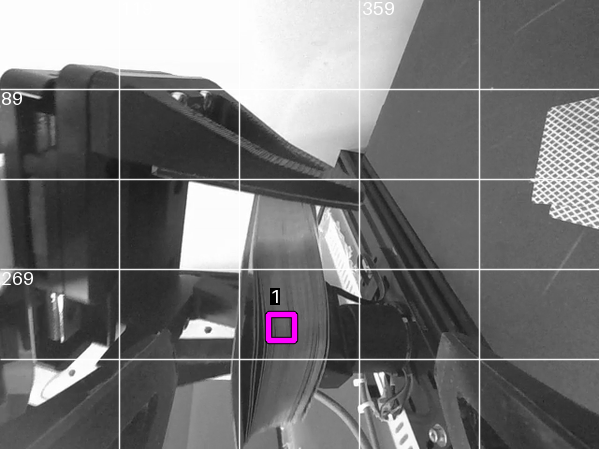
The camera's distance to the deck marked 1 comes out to 0.09 m.
